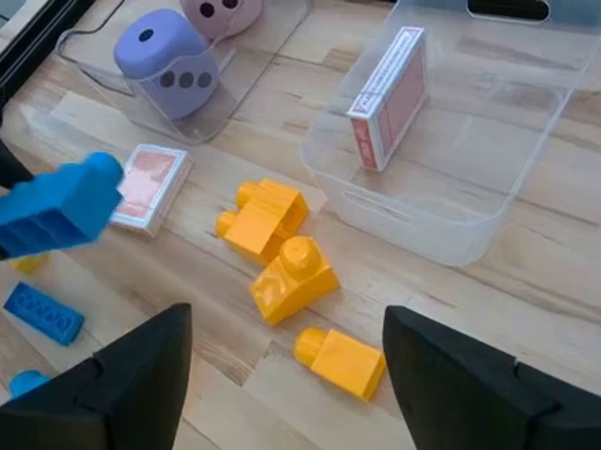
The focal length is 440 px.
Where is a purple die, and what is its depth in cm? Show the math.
Location: (163, 60)
Endpoints: (132, 24), (207, 99)
Apparent span = √((207 − 132)² + (99 − 24)²) = 106 px
Real span ≈ 10.5 cm
Depth = focal length × real span / apparent span = 440 × 10.5 / 106 = 43.6 cm
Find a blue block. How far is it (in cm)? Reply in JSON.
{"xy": [49, 216], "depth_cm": 25.7}
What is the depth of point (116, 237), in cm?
45.0
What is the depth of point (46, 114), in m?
0.593
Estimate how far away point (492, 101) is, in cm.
36.6
